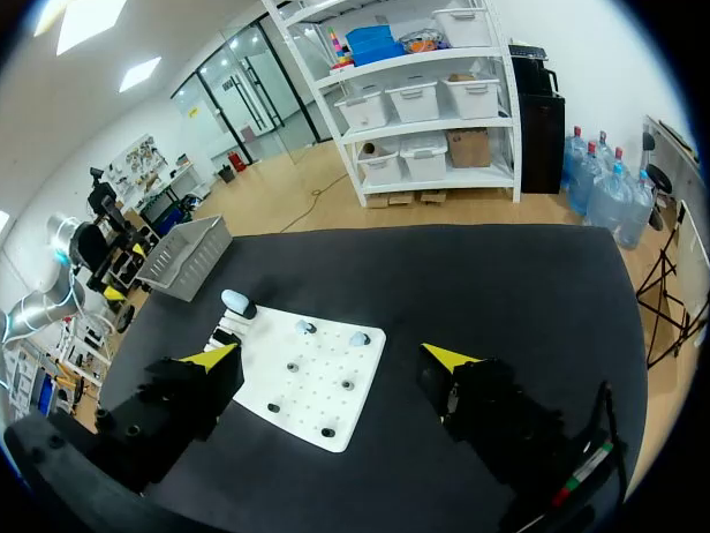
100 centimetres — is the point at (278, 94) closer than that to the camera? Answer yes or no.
no

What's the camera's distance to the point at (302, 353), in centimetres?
30.4 centimetres

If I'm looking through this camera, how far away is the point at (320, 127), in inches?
122.8 inches

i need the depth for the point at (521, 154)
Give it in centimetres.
114.9 centimetres

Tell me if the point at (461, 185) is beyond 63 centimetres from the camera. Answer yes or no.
yes

